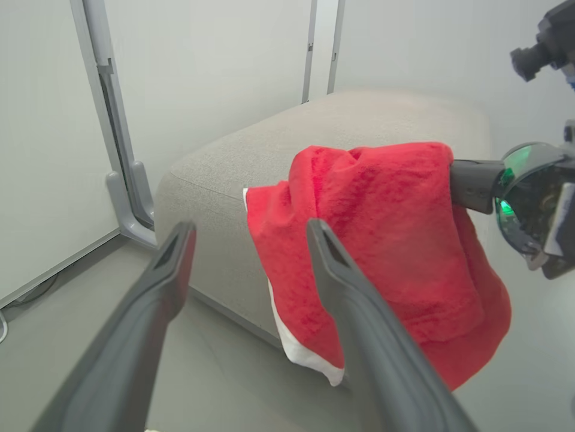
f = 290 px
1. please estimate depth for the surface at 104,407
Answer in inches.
2.0
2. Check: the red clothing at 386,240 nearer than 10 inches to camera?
yes
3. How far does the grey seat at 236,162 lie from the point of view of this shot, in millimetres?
508
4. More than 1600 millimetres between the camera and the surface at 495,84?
no
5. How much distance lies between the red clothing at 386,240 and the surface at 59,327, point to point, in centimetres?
74.8
